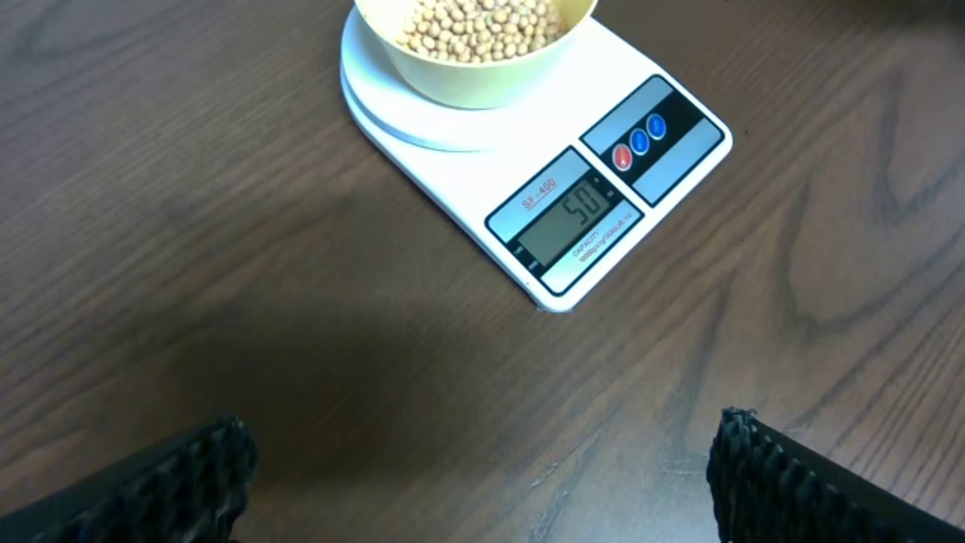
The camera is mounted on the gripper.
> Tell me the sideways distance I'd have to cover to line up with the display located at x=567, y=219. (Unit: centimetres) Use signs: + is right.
4.2
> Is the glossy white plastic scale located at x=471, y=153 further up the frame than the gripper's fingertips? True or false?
true
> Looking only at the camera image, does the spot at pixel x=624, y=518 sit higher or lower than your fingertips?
lower
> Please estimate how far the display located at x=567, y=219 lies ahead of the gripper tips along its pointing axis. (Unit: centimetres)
16.8
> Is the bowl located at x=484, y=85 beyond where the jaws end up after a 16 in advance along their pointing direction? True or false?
false
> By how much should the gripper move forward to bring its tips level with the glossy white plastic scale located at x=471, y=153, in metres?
0.191
